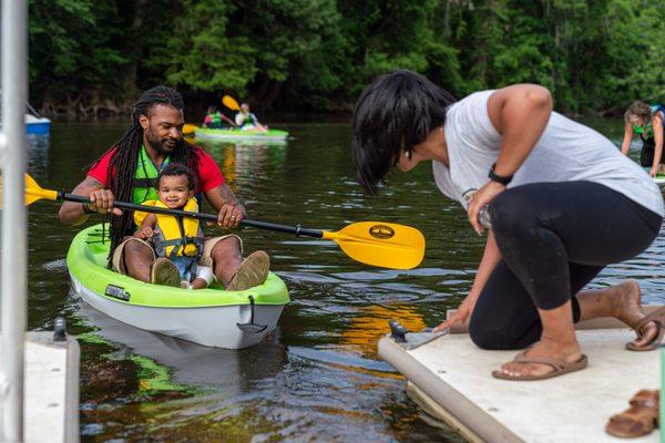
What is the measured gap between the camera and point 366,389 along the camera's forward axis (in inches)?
153

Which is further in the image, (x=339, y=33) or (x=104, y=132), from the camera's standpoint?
(x=339, y=33)

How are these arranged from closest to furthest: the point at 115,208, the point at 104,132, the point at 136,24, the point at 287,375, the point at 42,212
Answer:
the point at 287,375
the point at 115,208
the point at 42,212
the point at 104,132
the point at 136,24

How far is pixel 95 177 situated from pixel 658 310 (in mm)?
3119

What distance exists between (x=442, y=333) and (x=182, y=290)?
1.45 meters

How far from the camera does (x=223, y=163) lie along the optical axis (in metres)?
15.7

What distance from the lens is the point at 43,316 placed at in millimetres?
5152

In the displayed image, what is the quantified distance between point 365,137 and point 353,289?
9.69ft

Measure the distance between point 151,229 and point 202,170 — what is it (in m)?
0.49

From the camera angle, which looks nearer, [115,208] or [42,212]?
[115,208]

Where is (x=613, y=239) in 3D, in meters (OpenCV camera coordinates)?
(0.88, 0.06, 3.01)

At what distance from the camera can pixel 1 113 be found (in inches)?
81.7

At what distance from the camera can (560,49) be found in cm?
4541

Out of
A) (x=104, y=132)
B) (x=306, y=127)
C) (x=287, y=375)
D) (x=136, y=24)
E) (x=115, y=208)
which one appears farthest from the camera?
(x=136, y=24)

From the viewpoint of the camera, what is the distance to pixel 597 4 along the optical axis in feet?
142

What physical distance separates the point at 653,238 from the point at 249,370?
1905 millimetres

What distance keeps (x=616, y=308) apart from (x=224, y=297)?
178 cm

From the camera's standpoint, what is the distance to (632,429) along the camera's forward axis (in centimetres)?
260

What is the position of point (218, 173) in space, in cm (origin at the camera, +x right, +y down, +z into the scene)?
(-64, -27, 546)

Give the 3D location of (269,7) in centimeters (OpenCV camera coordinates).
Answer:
(-214, -734, 3303)

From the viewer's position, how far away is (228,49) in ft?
106

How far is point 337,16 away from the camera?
33.2 m

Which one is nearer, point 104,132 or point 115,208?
point 115,208
